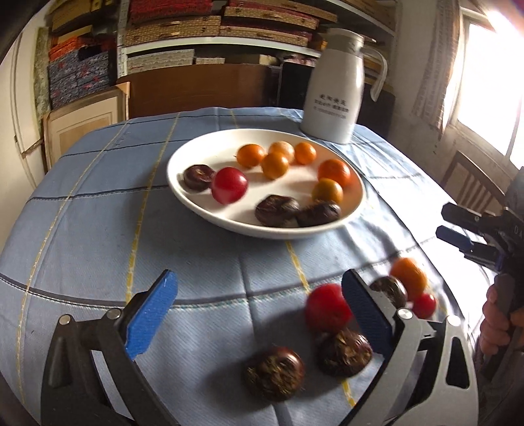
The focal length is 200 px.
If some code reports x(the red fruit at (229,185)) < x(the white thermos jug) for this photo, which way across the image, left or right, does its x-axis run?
Right

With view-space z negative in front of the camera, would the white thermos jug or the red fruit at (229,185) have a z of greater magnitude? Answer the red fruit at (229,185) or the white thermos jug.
The white thermos jug

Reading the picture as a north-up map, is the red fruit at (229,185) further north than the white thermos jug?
No

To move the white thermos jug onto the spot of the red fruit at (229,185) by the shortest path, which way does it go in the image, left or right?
Left

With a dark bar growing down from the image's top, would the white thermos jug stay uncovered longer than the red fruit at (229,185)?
No

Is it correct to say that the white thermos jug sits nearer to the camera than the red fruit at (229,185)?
No

